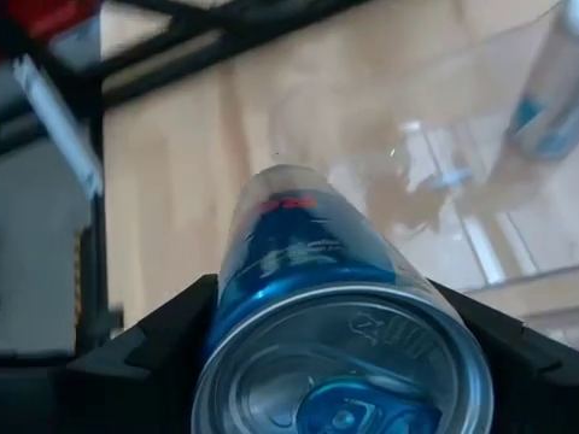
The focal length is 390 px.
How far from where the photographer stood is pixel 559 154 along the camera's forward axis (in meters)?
0.303

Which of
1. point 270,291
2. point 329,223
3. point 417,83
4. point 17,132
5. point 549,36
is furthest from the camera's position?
point 17,132

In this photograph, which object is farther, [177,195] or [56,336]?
[56,336]

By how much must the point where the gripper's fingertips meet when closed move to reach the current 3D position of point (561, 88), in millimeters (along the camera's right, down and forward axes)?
(157, -97, 130)

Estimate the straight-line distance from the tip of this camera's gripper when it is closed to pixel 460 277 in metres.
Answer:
0.242

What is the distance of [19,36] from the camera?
38.1cm

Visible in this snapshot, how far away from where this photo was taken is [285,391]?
0.221 feet

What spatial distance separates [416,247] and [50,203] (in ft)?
5.923

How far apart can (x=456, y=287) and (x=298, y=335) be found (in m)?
0.282

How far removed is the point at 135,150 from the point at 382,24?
0.312 meters

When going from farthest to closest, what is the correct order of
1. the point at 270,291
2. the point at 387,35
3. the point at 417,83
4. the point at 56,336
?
the point at 56,336 → the point at 387,35 → the point at 417,83 → the point at 270,291

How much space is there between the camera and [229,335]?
6.2 centimetres

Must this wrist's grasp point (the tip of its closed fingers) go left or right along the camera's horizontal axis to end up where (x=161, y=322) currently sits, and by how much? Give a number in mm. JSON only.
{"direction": "left", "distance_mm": 32}

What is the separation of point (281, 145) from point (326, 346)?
351 millimetres

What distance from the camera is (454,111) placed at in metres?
0.359

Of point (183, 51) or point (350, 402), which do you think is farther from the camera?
point (183, 51)

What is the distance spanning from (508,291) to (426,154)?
0.435 feet

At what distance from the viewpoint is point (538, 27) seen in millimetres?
360

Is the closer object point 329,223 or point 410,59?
point 329,223

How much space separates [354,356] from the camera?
66 millimetres

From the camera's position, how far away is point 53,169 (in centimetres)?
176.3

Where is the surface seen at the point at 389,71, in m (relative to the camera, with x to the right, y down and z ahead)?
(0.099, -0.145, 0.393)

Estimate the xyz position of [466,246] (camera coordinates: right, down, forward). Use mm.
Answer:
(144, 24, 319)

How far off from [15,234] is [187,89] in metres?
1.675

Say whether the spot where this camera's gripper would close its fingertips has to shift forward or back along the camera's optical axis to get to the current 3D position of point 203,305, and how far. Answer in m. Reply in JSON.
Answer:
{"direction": "back", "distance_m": 0.027}

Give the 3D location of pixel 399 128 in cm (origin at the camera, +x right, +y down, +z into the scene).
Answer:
(10.4, -8.3, 37.0)

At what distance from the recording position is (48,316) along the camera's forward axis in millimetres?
1499
